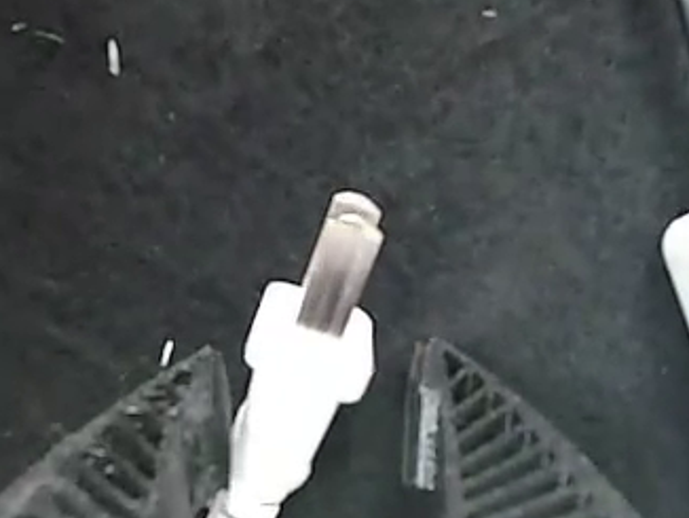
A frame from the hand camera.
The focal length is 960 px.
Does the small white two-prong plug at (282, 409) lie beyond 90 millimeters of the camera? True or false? True.
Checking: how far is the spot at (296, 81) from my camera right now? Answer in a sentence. Its depth is about 126 millimeters.
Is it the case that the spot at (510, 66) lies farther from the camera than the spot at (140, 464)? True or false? True.
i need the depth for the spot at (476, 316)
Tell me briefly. 129 millimeters, roughly.
